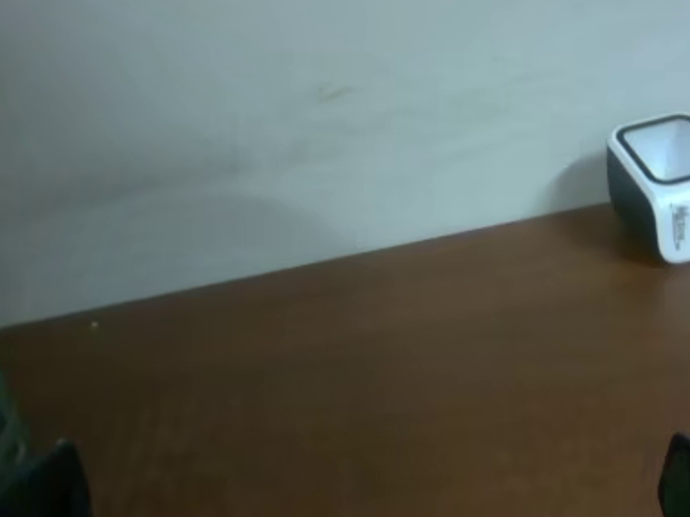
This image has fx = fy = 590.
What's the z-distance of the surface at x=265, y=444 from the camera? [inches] 16.6 inches
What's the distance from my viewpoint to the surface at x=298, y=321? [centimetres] 55.5 centimetres
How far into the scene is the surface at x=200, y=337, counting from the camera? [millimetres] 578 millimetres
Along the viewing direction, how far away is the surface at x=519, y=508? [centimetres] 31.8 centimetres
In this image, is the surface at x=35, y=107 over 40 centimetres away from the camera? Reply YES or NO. YES
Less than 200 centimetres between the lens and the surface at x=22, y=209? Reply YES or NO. YES
